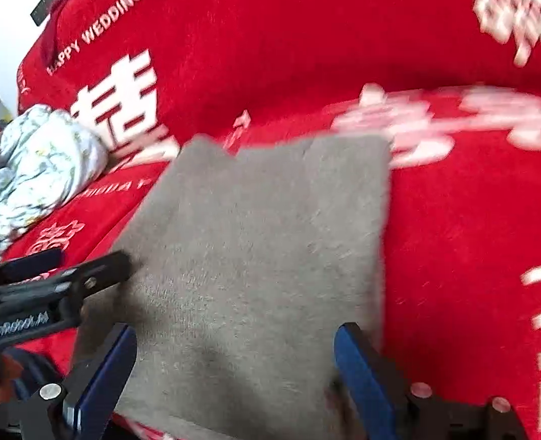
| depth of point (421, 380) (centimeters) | 12.0 |
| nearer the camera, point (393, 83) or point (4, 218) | point (393, 83) |
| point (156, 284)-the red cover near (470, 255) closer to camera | red cover near (470, 255) |
